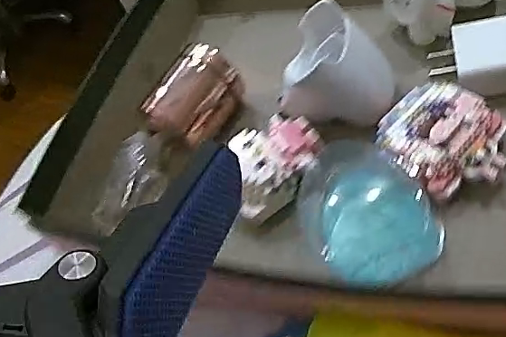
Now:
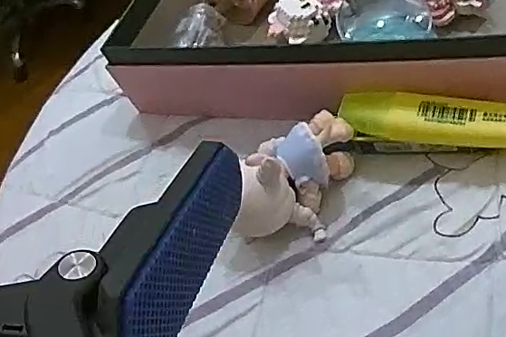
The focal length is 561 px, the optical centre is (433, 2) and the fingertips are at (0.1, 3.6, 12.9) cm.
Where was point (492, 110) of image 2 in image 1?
out of view
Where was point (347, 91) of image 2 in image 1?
[316, 314]
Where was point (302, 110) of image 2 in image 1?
[262, 317]
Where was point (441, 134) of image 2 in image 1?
out of view
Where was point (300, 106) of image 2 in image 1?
[258, 310]
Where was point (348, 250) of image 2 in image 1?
out of view
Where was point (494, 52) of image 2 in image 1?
out of view
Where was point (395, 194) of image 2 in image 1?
out of view
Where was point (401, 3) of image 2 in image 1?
[388, 166]
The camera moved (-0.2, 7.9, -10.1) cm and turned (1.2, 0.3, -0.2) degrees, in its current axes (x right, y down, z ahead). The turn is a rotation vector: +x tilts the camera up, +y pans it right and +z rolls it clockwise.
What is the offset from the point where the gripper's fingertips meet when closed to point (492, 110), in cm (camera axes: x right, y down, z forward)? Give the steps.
In image 1: out of view, so can't triangulate
Depth by eye ≈ 26.6 cm
Right of the camera = (x - centre x) · depth / focal length = (492 - 433) · 26.6 / 561 = 2.8 cm
Down from the camera = (y - centre y) · depth / focal length = (110 - 2) · 26.6 / 561 = 5.1 cm
Offset = (right, down, depth) - fingertips = (2.8, 5.1, 26.6) - (0.1, 3.6, 12.9) = (2.7, 1.5, 13.7) cm
Between the fingers? no
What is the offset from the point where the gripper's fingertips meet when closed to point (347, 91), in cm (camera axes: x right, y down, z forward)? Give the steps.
In image 1: (316, 314)
Lens distortion: too large to triangulate
Depth by eye ≈ 29.1 cm
Right of the camera ≈ -4.6 cm
Down from the camera ≈ 4.7 cm
Offset = (right, down, depth) - fingertips = (-4.6, 4.7, 29.1) - (0.1, 3.6, 12.9) = (-4.7, 1.1, 16.2) cm
Between the fingers? no
